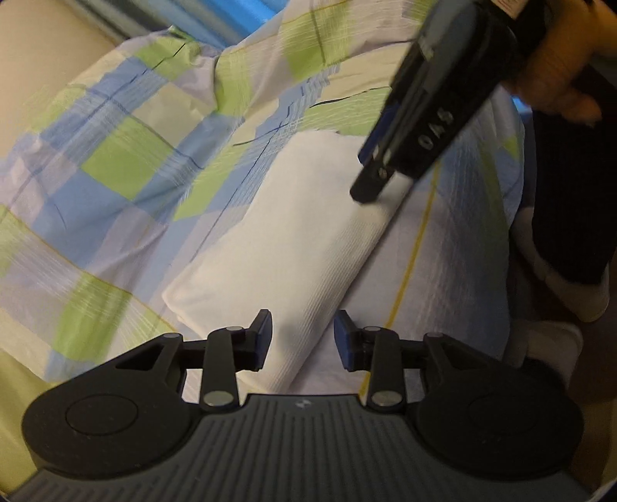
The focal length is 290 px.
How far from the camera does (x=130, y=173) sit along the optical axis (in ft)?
1.668

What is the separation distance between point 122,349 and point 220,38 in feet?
2.623

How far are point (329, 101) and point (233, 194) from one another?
7.51 inches

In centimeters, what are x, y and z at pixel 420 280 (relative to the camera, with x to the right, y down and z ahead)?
(7.2, 2.1, 16.7)

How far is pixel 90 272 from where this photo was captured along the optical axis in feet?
1.387

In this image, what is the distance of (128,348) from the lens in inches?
13.93

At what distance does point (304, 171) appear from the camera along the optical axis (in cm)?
26.4

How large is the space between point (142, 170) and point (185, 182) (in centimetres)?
10.5

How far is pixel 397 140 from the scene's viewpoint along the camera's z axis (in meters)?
0.119

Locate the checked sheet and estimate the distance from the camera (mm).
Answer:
(116, 162), 489 mm

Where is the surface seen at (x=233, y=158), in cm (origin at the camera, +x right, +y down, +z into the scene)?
(-13.1, -16.3, 51.1)

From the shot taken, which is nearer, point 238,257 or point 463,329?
point 463,329

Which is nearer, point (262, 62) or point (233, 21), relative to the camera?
point (262, 62)

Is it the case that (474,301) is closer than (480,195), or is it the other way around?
(474,301)

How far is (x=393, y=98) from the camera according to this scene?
0.544ft

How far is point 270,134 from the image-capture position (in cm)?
45.3

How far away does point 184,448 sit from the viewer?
41 millimetres

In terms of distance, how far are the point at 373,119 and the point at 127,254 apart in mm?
488
